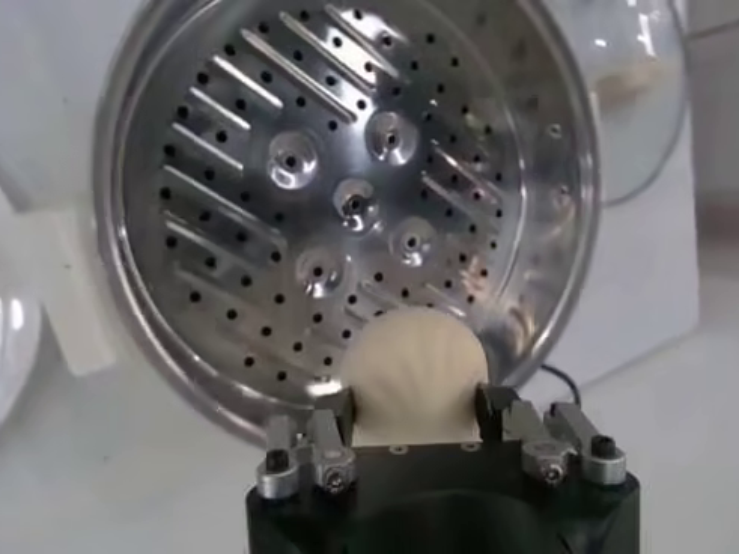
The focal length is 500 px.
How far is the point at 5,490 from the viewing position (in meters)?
0.419

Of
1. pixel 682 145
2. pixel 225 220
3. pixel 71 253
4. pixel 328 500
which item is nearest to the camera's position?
pixel 328 500

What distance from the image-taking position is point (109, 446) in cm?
44.6

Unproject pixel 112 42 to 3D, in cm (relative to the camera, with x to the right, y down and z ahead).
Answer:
(-20.2, -18.4, 40.0)

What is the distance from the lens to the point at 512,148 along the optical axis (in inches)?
14.71

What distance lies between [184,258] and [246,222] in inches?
1.69

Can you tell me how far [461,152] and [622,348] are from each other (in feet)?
1.511

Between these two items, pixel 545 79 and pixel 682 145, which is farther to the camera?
pixel 682 145

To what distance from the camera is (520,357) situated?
0.341 metres

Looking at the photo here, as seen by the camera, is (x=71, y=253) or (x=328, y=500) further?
(x=71, y=253)

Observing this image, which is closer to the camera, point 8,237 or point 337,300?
point 337,300

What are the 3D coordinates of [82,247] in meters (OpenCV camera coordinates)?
(-0.135, -0.014, 0.239)

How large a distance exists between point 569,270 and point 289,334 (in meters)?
0.199

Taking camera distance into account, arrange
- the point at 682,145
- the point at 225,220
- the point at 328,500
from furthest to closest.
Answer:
the point at 682,145 > the point at 225,220 > the point at 328,500

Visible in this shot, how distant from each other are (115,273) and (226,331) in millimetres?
91

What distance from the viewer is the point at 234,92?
0.300m

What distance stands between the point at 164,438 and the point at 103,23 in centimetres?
35.4

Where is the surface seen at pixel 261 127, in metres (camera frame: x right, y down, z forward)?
(-0.066, -0.092, 0.308)

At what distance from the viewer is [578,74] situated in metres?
0.312

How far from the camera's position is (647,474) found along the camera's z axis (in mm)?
480

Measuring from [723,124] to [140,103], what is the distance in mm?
983

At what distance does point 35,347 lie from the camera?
392 millimetres

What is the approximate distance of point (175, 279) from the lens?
12.02 inches
